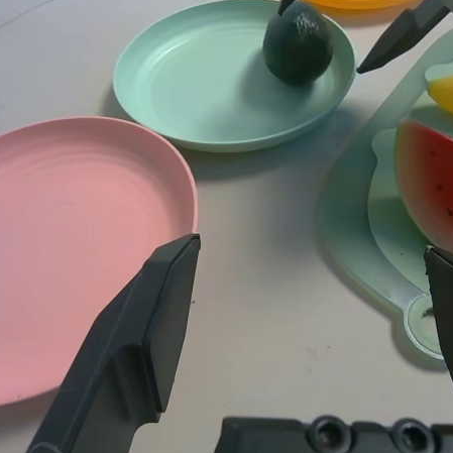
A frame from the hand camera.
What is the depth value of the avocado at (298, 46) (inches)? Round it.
Roughly 13 inches from the viewpoint.
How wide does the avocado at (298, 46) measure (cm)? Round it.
It's about 6 centimeters across.
